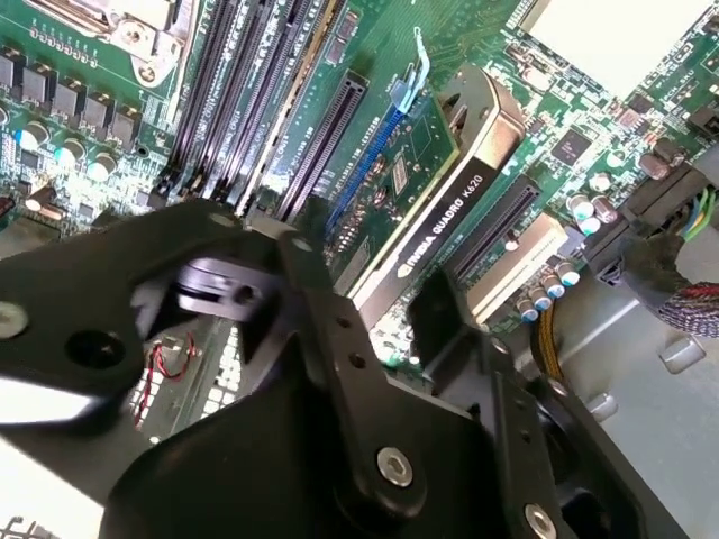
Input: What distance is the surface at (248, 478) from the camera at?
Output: Approx. 6.1 cm
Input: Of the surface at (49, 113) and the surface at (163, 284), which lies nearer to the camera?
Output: The surface at (163, 284)
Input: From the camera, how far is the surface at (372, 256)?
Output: Approx. 12.8 cm
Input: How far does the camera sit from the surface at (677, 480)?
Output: Approx. 14.6 cm
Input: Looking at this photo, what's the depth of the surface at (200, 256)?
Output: Approx. 9.1 cm
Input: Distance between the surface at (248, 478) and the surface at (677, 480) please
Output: Approx. 15.4 cm
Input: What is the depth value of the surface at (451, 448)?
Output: Approx. 8.1 cm
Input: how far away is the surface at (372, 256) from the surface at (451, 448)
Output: Approx. 6.1 cm
